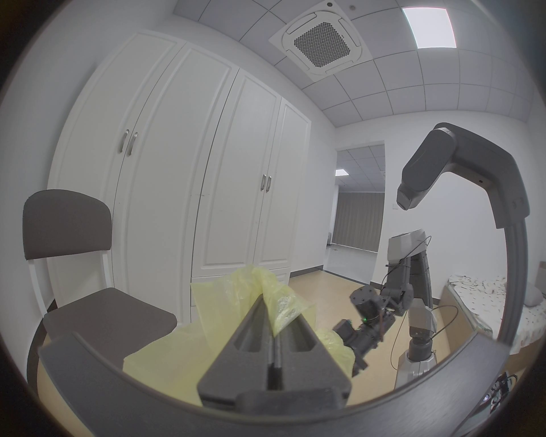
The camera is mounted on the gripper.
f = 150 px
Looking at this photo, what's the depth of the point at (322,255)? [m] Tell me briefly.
About 2.69 m from the camera.

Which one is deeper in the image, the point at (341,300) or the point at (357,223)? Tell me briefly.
the point at (357,223)

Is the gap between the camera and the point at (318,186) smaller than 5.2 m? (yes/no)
yes

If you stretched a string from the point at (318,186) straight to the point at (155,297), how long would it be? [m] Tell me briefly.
Just about 2.45 m.

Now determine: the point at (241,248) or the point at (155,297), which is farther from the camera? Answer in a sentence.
That would be the point at (241,248).

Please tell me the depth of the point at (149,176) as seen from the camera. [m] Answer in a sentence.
The camera is 0.53 m from the point at (149,176).

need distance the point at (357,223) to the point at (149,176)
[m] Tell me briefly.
About 5.38 m apart.

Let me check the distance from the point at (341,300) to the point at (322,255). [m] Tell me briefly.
Somewhere around 1.22 m.

